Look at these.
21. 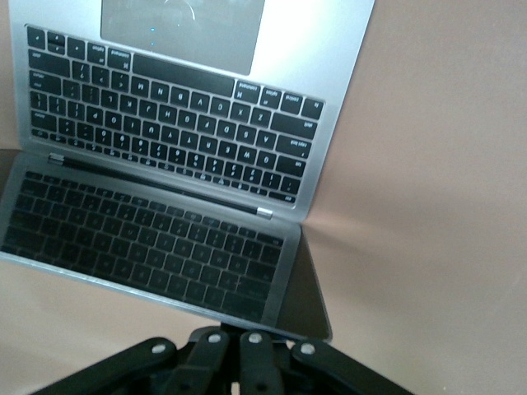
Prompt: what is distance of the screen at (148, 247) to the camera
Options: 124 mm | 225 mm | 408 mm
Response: 225 mm

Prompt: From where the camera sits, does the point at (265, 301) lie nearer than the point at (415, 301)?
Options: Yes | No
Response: Yes

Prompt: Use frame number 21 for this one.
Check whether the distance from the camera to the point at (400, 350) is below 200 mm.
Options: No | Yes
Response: No

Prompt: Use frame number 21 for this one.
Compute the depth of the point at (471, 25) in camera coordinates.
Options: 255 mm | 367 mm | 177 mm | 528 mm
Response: 255 mm

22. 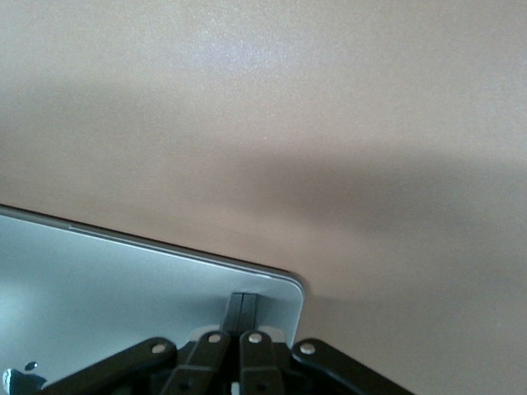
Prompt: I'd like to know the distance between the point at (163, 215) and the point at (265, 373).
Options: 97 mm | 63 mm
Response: 97 mm

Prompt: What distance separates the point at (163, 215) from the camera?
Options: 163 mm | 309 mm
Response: 163 mm

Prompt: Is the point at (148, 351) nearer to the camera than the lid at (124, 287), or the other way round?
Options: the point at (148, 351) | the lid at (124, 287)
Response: the point at (148, 351)

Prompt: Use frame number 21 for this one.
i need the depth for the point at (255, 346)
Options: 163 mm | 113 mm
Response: 113 mm

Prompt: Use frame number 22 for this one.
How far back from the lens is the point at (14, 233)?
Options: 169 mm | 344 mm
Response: 169 mm

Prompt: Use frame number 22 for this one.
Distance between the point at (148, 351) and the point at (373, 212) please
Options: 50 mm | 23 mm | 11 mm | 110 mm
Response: 110 mm

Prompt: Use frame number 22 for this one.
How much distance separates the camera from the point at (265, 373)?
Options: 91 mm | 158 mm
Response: 91 mm

